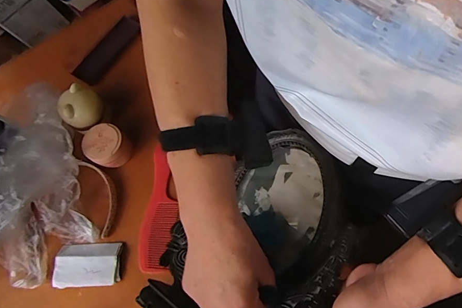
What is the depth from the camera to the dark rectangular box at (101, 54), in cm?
63.5
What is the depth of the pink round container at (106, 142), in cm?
55.0
